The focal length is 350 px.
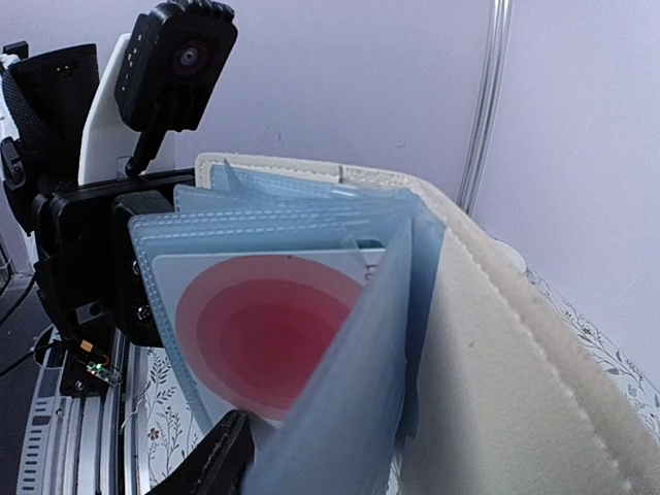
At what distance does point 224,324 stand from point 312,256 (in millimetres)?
28

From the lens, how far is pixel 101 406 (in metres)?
0.34

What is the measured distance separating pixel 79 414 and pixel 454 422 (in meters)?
0.45

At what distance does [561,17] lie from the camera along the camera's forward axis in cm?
44.9

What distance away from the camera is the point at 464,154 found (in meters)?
0.74

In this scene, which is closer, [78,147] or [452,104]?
[78,147]

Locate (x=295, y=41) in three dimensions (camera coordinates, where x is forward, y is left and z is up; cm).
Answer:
(50.8, 5.9, 33.4)

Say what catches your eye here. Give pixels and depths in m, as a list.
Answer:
- red circle (264,329): 0.077 m

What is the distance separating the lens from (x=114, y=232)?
113 millimetres

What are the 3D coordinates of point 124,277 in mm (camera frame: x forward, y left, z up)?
(118, 79, -12)

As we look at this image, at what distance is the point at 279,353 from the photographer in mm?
80

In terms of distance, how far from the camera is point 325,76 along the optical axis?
55.9cm

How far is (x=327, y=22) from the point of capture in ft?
1.66

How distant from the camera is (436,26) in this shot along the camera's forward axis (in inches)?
22.09

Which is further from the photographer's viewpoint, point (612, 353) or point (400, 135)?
point (400, 135)

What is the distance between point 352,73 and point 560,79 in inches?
15.21

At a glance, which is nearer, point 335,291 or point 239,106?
point 335,291

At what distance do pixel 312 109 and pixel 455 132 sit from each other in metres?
0.32
